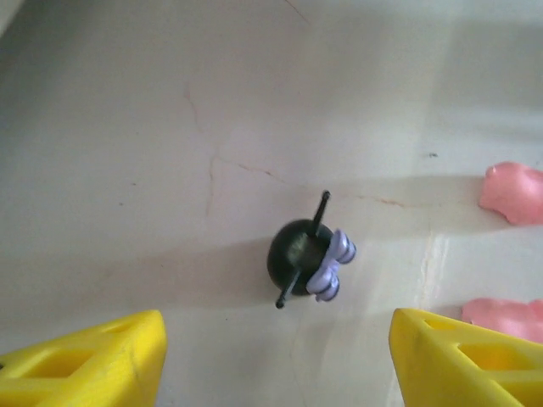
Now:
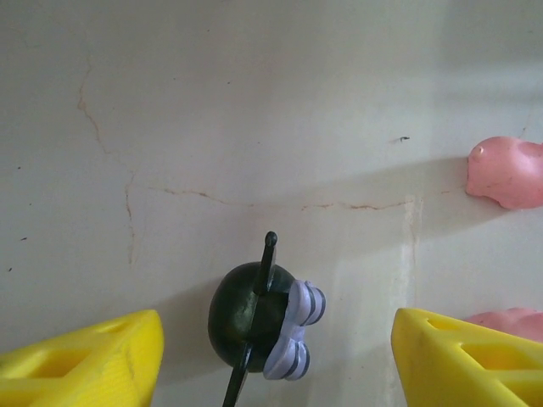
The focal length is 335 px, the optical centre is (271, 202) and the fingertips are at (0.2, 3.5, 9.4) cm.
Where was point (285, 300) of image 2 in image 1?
[327, 243]
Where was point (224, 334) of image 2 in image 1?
[278, 263]
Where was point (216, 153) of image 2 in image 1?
[282, 144]
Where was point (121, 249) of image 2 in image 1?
[202, 204]
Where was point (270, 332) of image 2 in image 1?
[314, 262]
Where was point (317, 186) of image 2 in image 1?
[357, 181]
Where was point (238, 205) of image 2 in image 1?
[294, 185]
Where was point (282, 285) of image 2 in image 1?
[326, 234]
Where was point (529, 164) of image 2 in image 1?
[531, 186]
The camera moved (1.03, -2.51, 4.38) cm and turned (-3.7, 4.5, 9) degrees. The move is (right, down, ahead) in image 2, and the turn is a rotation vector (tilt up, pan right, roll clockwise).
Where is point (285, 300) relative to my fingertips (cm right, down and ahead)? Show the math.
In image 1: (327, 243)
Lens distortion: small
Corrected for the turn = (327, 243) rotated by (3.7, -4.5, -9) degrees = (304, 214)
Shift in y = 214 - 300 = -86 px
Pixels from centre = 214 - 202 = 12 px
Depth = (focal length · move down - pixels from centre · move ahead) / shift = (335 · (-2.51) - 12 · 4.38) / (-86) = (-840.85 - 52.56) / (-86) = -893.41 / (-86) = 10.4 cm
Right of the camera = (x - centre x) · depth / focal length = (285 - 271) · 10.4 / 335 = 0.4 cm
Down from the camera = (y - centre y) · depth / focal length = (300 - 202) · 10.4 / 335 = 3.0 cm
From the fingertips = (right, down, depth) - fingertips = (0.4, 3.0, 10.4) - (0.2, 3.5, 9.4) = (0.2, -0.5, 1.0) cm
Between the fingers? maybe
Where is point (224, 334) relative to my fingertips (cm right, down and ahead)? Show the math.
In image 1: (278, 263)
Lens distortion: small
Corrected for the turn = (278, 263) rotated by (3.7, -4.5, -9) degrees = (260, 241)
Shift in y = 241 - 334 = -93 px
Pixels from centre = 241 - 202 = 39 px
Depth = (focal length · move down - pixels from centre · move ahead) / shift = (335 · (-2.51) - 39 · 4.38) / (-93) = (-840.85 - 170.82) / (-93) = -1011.67 / (-93) = 10.9 cm
Right of the camera = (x - centre x) · depth / focal length = (224 - 271) · 10.9 / 335 = -1.5 cm
Down from the camera = (y - centre y) · depth / focal length = (334 - 202) · 10.9 / 335 = 4.3 cm
From the fingertips = (right, down, depth) - fingertips = (-1.5, 4.3, 10.9) - (0.2, 3.5, 9.4) = (-1.7, 0.8, 1.5) cm
Between the fingers? maybe
